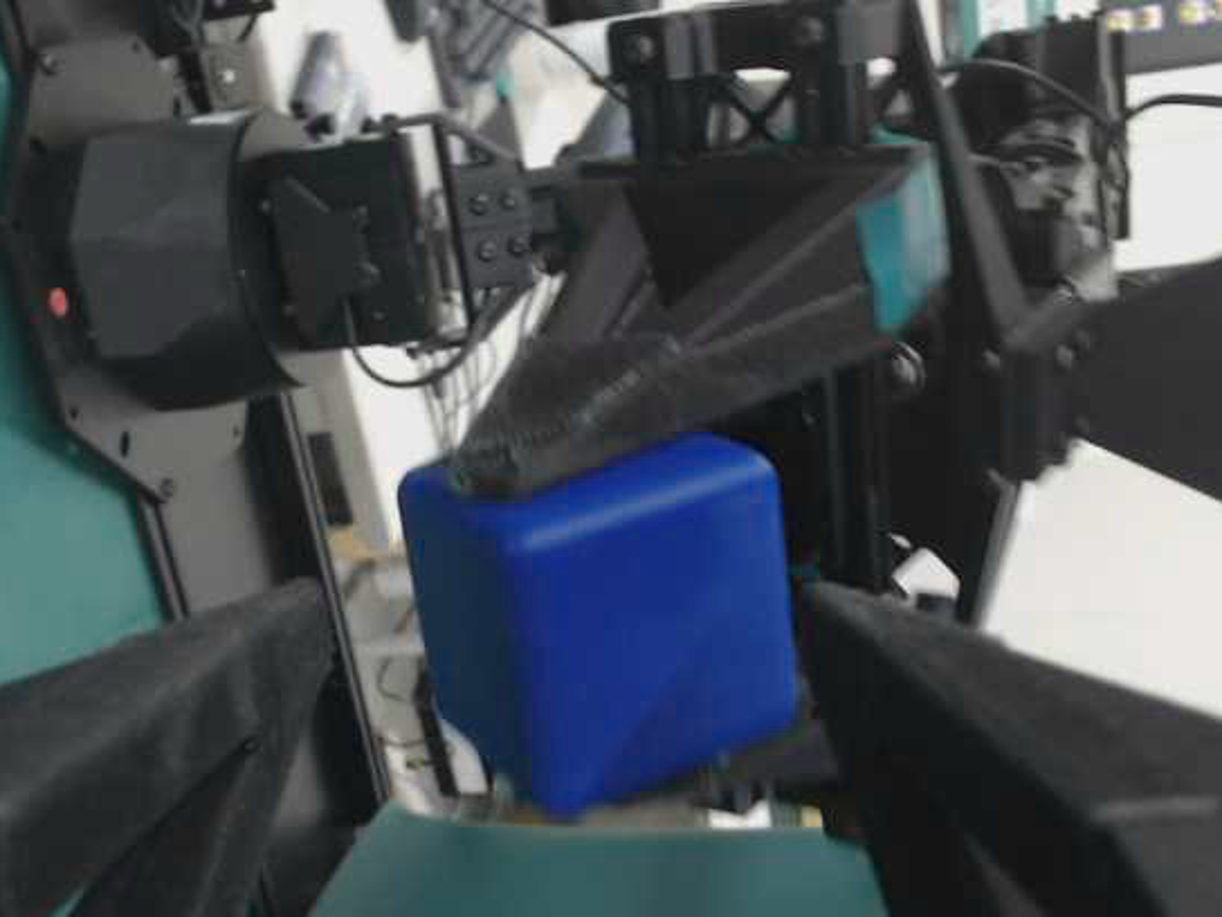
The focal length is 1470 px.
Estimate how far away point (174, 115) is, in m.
0.66
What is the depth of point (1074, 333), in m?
0.27
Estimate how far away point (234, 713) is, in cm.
12.3
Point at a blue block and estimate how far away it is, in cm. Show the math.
Position in the image: (607, 612)
Endpoints: (586, 475), (623, 795)
Size in pixels = √((623 - 586)² + (795 - 475)²) = 322 px
True size ≈ 4.0 cm
Distance = focal length · true size / size in pixels = 1470 · 4.0 / 322 = 18.3 cm
